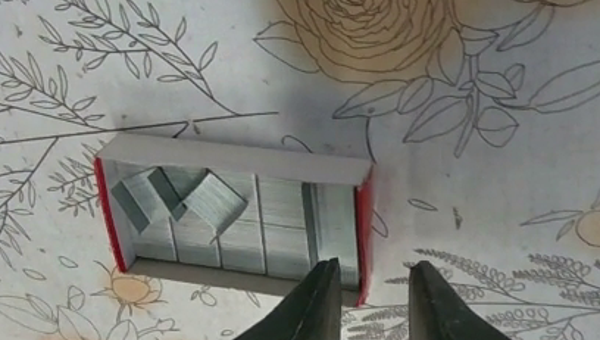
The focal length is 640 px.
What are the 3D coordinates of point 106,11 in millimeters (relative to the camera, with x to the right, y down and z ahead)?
(-44, -37, 156)

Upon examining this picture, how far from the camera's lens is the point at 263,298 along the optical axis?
0.19 metres

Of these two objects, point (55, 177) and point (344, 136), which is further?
point (55, 177)

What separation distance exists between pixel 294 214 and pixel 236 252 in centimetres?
2.2

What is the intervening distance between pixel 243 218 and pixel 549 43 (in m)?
0.09

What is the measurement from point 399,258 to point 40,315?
127 mm

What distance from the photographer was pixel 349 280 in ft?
0.54

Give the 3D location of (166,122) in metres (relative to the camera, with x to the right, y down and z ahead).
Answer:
(-0.033, -0.012, 0.166)

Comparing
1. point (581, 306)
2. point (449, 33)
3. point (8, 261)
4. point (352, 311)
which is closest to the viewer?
point (449, 33)

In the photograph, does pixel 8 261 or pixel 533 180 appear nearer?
pixel 533 180

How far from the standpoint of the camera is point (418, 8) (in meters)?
0.13

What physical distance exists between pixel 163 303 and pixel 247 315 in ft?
0.09

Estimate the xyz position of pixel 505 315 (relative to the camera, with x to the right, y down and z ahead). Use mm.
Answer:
(55, 39, 163)

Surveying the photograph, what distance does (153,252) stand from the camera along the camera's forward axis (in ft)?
0.59

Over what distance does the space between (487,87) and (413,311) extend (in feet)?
0.17

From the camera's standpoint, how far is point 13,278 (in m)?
0.21

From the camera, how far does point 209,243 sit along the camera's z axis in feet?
0.57

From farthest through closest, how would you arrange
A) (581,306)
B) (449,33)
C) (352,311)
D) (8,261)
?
1. (8,261)
2. (352,311)
3. (581,306)
4. (449,33)

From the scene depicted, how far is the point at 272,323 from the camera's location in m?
0.10

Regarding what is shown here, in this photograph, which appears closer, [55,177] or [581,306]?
[581,306]

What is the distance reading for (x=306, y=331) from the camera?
0.322 ft

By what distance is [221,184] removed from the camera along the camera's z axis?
0.529ft

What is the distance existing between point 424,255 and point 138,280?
0.09 meters
